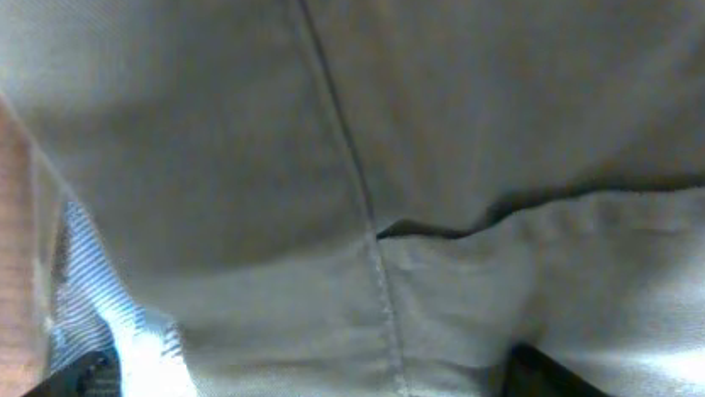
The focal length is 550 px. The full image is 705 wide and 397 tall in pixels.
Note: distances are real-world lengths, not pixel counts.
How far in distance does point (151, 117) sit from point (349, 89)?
0.106 feet

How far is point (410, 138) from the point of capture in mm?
90

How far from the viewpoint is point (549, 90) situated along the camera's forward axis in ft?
0.294

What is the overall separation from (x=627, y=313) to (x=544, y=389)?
0.024 metres

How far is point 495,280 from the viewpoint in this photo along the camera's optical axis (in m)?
0.095

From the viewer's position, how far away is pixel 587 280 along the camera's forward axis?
0.316 feet

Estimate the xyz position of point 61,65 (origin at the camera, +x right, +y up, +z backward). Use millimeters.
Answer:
(-46, 21, -83)

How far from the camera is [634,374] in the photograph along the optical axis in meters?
0.100

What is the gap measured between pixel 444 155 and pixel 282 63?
0.030 m

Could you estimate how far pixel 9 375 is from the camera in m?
0.097

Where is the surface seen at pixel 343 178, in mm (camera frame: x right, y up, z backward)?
(-2, 3, -91)

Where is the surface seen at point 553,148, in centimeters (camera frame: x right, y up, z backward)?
(3.2, 0.8, -9.2)

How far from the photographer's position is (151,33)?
0.082 m

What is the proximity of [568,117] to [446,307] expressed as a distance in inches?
1.45

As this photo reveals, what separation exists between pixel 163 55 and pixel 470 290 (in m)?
0.064

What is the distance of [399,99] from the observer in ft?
0.291

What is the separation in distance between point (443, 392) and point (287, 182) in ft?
0.155

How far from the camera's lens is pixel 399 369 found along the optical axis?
0.100m
